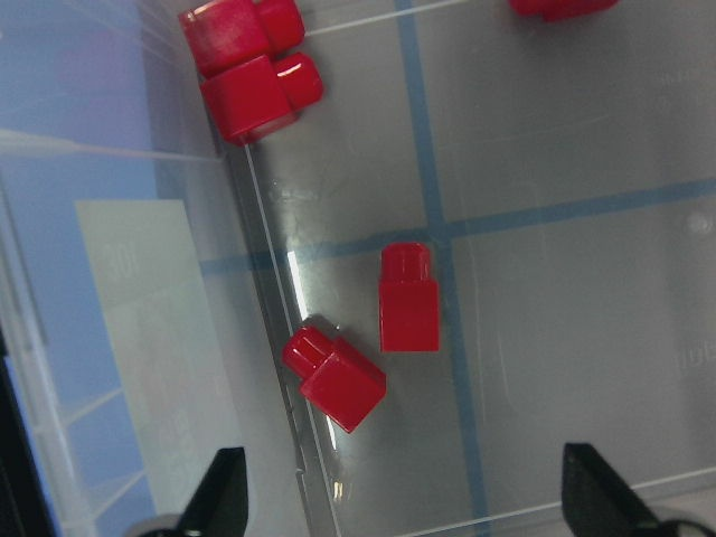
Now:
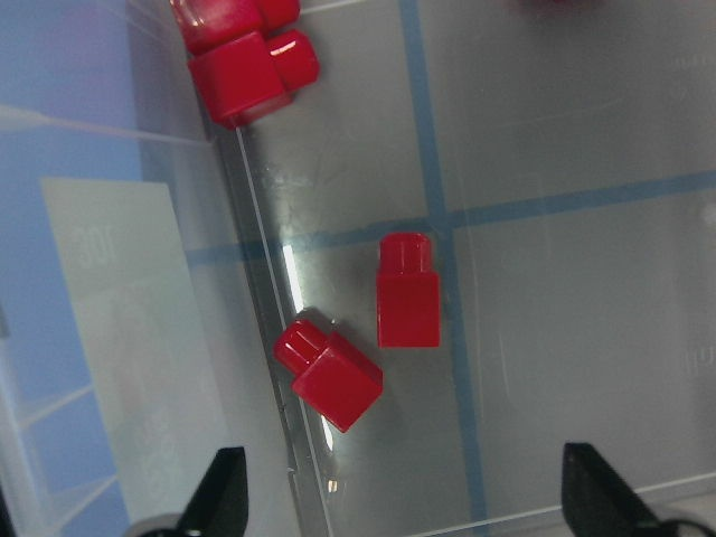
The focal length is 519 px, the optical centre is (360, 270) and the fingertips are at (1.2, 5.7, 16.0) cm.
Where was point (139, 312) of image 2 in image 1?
[160, 321]
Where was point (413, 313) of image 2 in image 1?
[413, 319]
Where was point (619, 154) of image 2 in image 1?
[611, 166]
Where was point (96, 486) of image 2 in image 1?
[127, 480]
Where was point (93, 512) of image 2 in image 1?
[124, 504]
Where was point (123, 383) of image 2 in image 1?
[148, 386]
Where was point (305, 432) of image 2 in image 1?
[312, 433]
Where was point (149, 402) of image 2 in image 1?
[171, 404]
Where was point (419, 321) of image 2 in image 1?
[420, 326]
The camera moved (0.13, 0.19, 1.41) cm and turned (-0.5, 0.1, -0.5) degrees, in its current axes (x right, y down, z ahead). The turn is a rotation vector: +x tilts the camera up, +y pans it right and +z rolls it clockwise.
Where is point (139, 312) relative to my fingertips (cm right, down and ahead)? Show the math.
Same point in image 1: (160, 321)
Lens distortion: small
Without the rotation = (160, 321) rotated by (0.5, -0.1, 0.5) degrees = (159, 315)
Parallax in x = 159 - 139 = 20 px
Pixels from centre = 159 - 360 = -201 px
Depth = (focal length * move right - pixels from centre * move ahead) / parallax = (519 * 0.13 - (-201) * 1.41) / 20 = (67.47 - (-283.41)) / 20 = 350.88 / 20 = 17.5 cm
Right of the camera = (x - centre x) * depth / focal length = (139 - 360) * 17.5 / 519 = -7.5 cm
Down from the camera = (y - centre y) * depth / focal length = (312 - 270) * 17.5 / 519 = 1.4 cm
Offset = (right, down, depth) - fingertips = (-7.5, 1.4, 17.5) - (1.2, 5.7, 16.0) = (-8.7, -4.3, 1.5) cm
Is that point where the fingertips would close? no
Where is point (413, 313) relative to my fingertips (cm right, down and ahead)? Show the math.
Same point in image 1: (413, 319)
Lens distortion: small
Without the rotation = (413, 319) rotated by (0.5, -0.1, 0.5) degrees = (412, 315)
Parallax in y = 315 - 313 = 2 px, too small to triangulate
Depth by eye ~ 25.6 cm
Right of the camera = (x - centre x) * depth / focal length = (413 - 360) * 25.6 / 519 = 2.6 cm
Down from the camera = (y - centre y) * depth / focal length = (313 - 270) * 25.6 / 519 = 2.1 cm
Offset = (right, down, depth) - fingertips = (2.6, 2.1, 25.6) - (1.2, 5.7, 16.0) = (1.4, -3.6, 9.6) cm
Is that point where the fingertips would close? no
